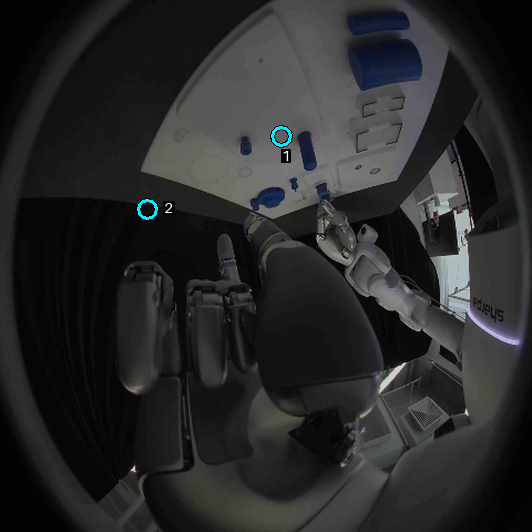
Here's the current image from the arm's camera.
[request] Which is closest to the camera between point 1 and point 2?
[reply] point 1
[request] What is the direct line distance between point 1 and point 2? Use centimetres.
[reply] 85.9
